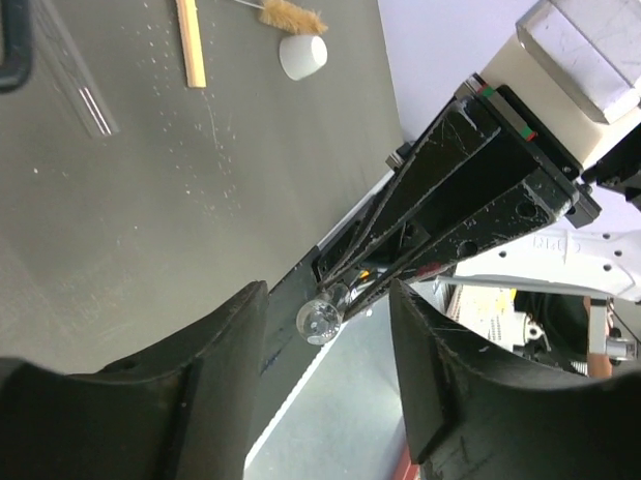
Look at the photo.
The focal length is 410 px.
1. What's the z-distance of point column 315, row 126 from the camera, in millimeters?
Approximately 486 mm.
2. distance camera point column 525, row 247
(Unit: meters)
Depth: 0.433 m.
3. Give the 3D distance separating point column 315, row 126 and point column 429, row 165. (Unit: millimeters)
My estimate is 328 mm.
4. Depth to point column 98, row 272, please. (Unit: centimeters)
Close to 27.5 cm.
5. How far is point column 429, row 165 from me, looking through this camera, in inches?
Approximately 7.1 in.
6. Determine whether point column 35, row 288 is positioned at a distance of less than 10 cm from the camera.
no
